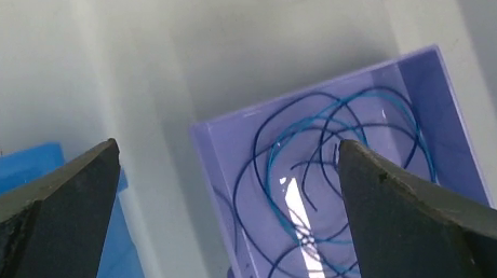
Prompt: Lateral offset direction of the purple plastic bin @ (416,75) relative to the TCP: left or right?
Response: Right.

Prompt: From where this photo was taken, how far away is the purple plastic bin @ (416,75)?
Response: 0.304m.

